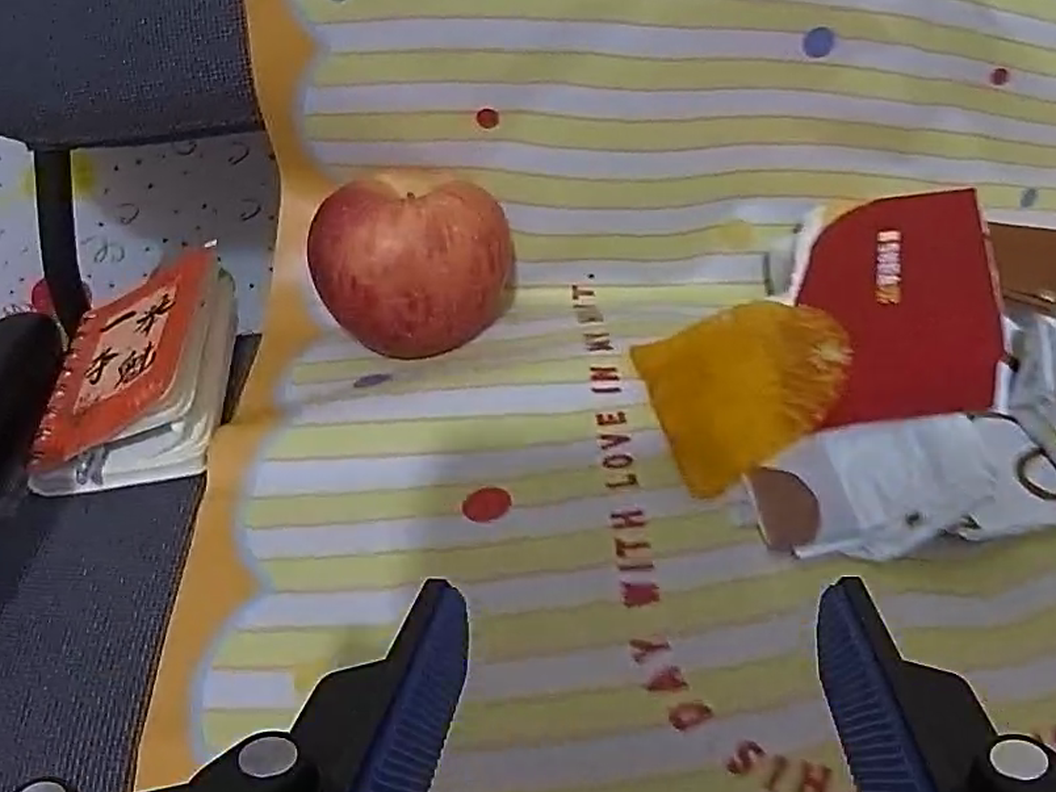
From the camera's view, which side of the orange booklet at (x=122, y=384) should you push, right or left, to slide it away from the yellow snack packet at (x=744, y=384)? Right.
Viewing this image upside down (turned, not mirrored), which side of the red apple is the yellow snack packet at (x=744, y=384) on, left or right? Left.
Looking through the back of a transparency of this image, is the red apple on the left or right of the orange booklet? Left.
